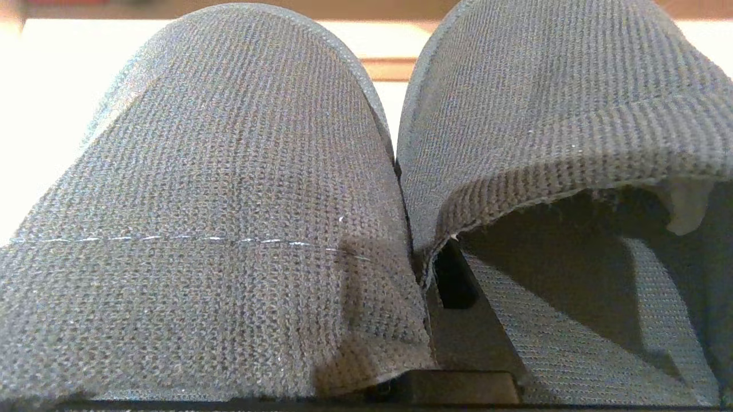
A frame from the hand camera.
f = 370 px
Where along the depth axis is the spot at x=133, y=40, counting from the camera?
A: 31.7 centimetres
B: 121.3 centimetres
C: 62.0 centimetres
C: 62.0 centimetres
